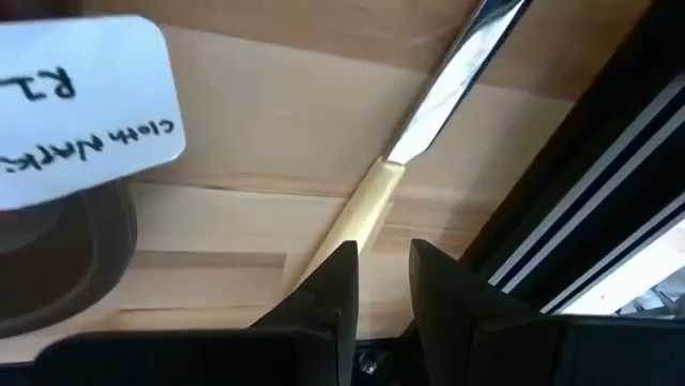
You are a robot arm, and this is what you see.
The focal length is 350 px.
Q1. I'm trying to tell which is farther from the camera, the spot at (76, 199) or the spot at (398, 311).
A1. The spot at (398, 311)

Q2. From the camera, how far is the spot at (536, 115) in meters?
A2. 0.118 meters

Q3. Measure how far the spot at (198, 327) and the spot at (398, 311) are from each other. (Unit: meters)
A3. 0.115 meters

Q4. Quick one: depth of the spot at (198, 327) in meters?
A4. 0.190 meters

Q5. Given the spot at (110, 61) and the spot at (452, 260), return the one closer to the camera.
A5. The spot at (110, 61)

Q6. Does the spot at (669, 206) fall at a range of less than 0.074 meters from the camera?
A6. No

